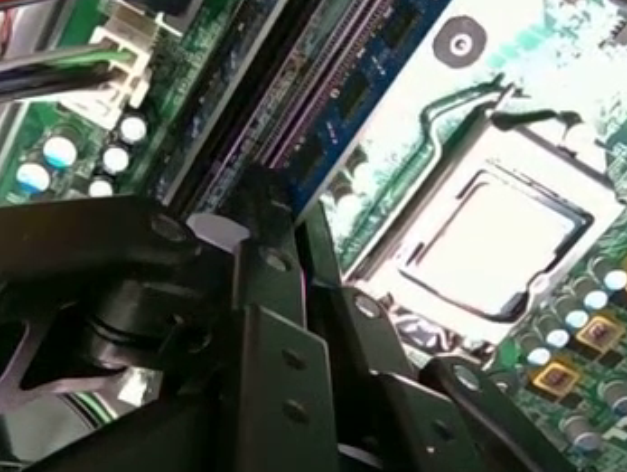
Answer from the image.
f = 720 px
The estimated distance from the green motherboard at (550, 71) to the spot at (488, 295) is 6 cm.
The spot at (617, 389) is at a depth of 22 cm.
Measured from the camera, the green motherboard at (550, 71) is 17 cm away.
